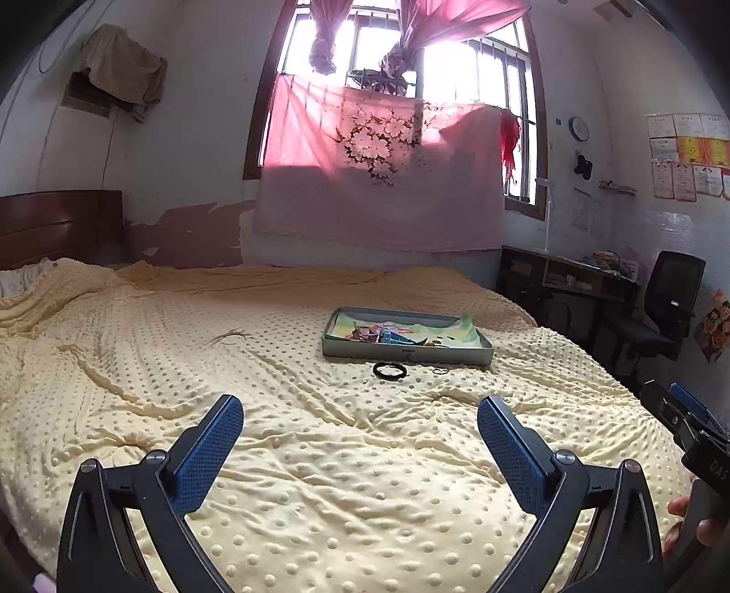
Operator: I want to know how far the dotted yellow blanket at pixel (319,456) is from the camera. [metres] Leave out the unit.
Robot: 0.27
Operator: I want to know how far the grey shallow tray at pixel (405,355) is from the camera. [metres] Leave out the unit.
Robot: 0.53
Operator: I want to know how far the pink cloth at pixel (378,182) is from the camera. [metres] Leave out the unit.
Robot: 1.32
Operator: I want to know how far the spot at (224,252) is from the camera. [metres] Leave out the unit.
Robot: 1.38
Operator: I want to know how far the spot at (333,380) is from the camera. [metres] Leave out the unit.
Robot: 0.45
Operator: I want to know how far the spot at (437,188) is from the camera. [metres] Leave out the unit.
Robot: 1.33
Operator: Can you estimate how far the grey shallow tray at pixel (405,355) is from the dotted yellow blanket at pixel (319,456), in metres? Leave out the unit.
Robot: 0.30
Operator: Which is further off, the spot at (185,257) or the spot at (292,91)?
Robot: spot at (185,257)
